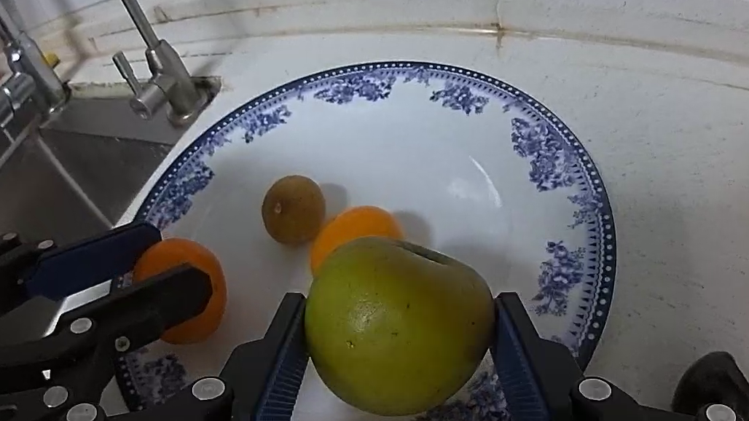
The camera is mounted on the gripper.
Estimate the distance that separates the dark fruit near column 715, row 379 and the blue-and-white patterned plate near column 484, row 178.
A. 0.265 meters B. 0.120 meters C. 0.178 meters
B.
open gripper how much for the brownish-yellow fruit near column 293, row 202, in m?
0.026 meters
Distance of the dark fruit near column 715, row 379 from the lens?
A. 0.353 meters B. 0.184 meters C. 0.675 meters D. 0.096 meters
D.
